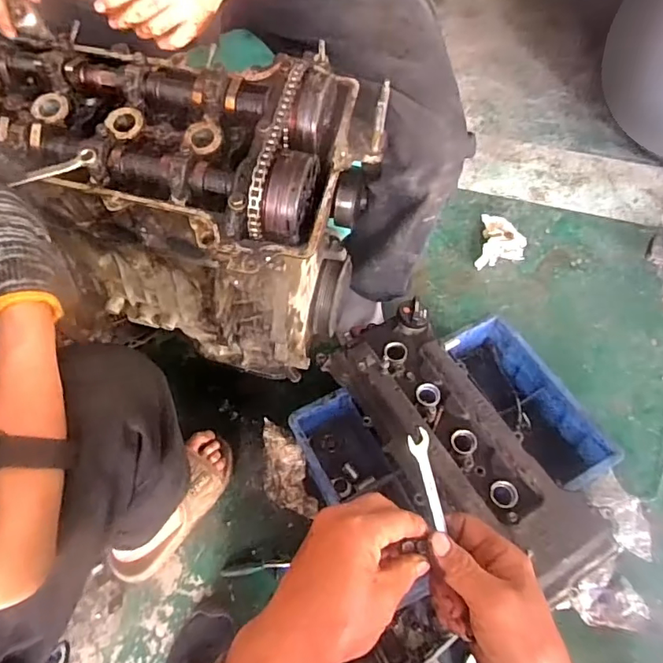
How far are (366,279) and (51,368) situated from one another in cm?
55.7

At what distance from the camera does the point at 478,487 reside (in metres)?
0.71

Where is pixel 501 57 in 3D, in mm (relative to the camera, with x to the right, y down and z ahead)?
(512, -822, 1572)

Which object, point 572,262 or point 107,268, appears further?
point 572,262

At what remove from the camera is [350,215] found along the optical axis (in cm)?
72.6

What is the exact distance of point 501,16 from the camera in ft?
4.99

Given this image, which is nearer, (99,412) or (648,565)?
(99,412)

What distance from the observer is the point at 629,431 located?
3.111 feet

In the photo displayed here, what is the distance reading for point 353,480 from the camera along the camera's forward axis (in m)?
0.86

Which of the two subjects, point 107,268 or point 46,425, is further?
point 107,268

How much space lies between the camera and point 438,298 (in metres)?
1.06

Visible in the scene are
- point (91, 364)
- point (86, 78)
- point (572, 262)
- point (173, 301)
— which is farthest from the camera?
point (572, 262)

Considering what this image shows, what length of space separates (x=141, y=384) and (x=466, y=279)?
79.4cm

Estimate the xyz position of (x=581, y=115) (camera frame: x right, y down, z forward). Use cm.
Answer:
(66.8, -57.7, 140.1)

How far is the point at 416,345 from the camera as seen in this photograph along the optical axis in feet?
2.81

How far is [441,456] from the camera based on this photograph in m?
0.72

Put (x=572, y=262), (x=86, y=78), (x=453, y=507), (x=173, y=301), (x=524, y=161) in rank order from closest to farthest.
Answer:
(x=86, y=78), (x=453, y=507), (x=173, y=301), (x=572, y=262), (x=524, y=161)

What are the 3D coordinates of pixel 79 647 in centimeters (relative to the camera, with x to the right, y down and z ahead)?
(-37.1, 46.6, 73.6)

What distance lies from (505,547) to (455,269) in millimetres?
824

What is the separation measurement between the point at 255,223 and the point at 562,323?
31.31 inches

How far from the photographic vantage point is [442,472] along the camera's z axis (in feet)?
2.34

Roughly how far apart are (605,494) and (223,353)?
677 millimetres

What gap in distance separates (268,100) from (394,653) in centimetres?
72.6
